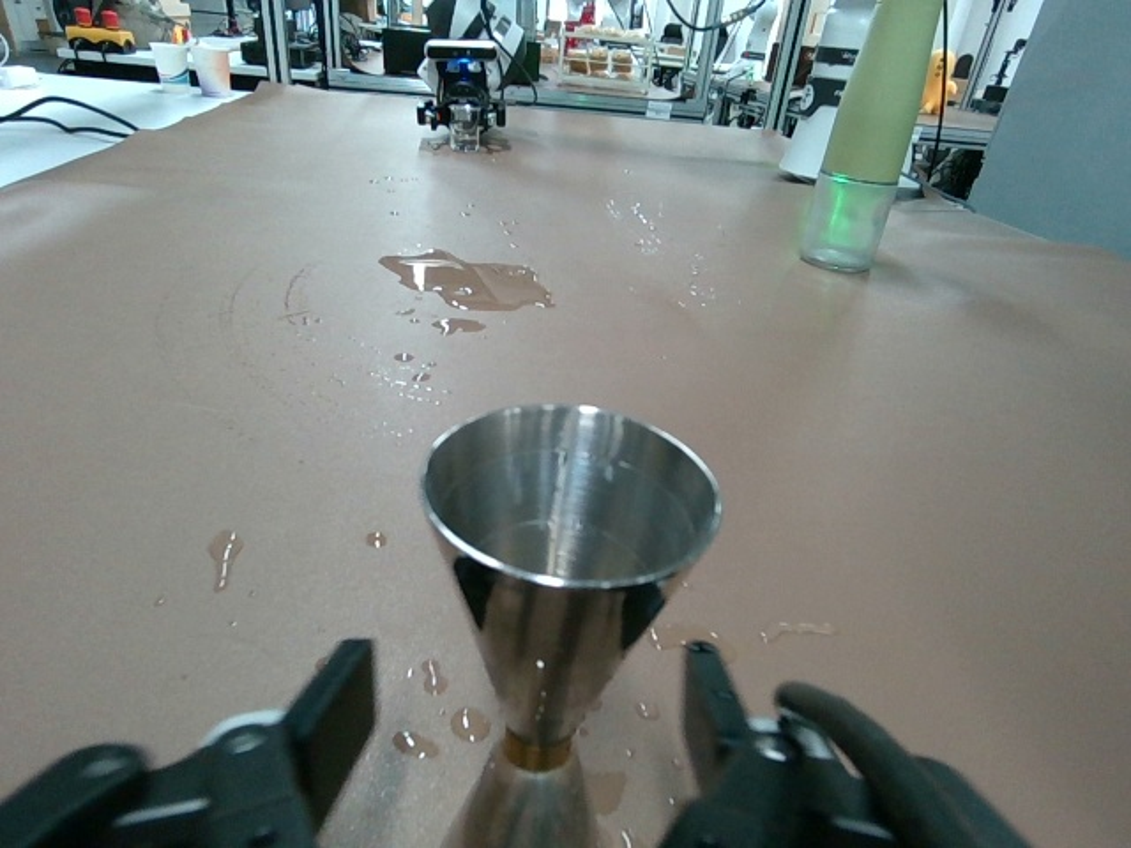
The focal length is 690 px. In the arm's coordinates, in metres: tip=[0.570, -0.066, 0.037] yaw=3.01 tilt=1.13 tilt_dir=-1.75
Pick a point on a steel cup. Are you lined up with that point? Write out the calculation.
Steel cup: pixel (569, 566)
Where the gripper would land, going straight down: (528, 690)
Offset right in the image ~ 0.007 m
Offset up in the image ~ -0.011 m (measured parallel to the ground, though from here the point appears above the landing spot)
Image right, in the arm's axes = (cos(yaw), sin(yaw)) = (cos(3.01), sin(3.01)) = (-0.991, 0.131)
Image up, in the arm's axes = (-sin(yaw), cos(yaw)) = (-0.131, -0.991)
Move = offset right * image right + offset up * image up = 0.007 * (-0.991, 0.131) + (-0.011) * (-0.131, -0.991) = (-0.005, 0.012) m
New position = tip + move = (0.570, -0.066) + (-0.005, 0.012) = (0.565, -0.054) m
Length of the move = sqrt((-0.005)**2 + 0.012**2) = 0.013 m
Lined up (within 0.02 m)? 0.013 < 0.02, so yes
